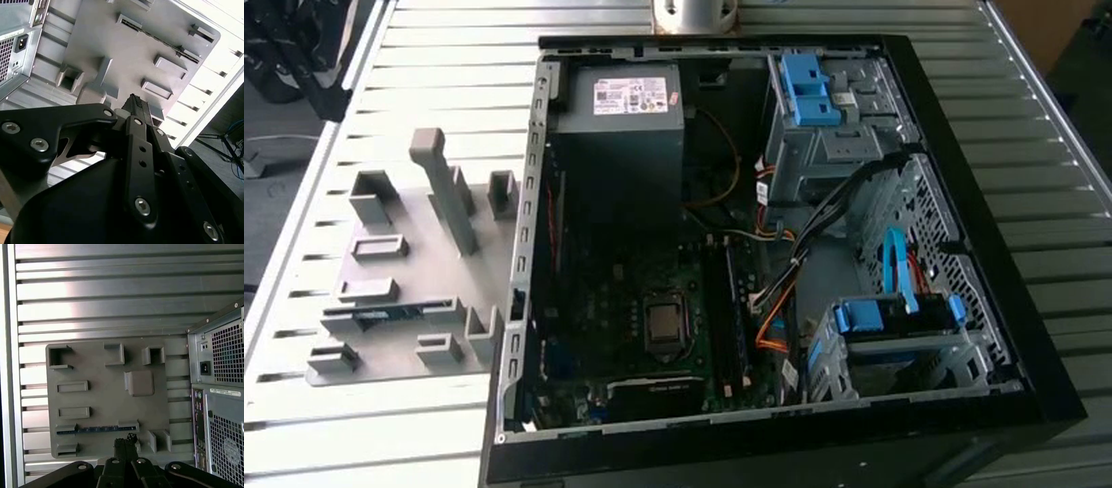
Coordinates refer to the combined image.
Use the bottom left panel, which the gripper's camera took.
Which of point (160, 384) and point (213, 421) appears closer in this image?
point (213, 421)

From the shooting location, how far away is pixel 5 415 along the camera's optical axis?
0.354 m

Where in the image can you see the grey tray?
[102, 397]

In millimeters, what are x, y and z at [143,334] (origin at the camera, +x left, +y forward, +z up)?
(-41, 380, 59)

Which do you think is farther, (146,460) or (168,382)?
(168,382)

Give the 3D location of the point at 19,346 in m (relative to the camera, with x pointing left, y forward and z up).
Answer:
(0.192, 0.365, 0.036)

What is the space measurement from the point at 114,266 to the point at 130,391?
0.865 ft

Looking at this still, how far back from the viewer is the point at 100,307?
1.231 ft

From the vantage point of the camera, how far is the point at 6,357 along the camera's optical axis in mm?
359

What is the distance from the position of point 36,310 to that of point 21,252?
0.376 feet

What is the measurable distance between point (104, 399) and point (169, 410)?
0.123 m

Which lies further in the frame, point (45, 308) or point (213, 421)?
point (45, 308)

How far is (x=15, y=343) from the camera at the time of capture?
362mm

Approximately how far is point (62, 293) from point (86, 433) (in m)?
0.261

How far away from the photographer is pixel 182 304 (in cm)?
38.8

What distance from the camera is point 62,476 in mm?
96

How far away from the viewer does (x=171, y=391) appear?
1.252ft

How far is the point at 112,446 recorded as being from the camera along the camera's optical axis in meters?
0.361
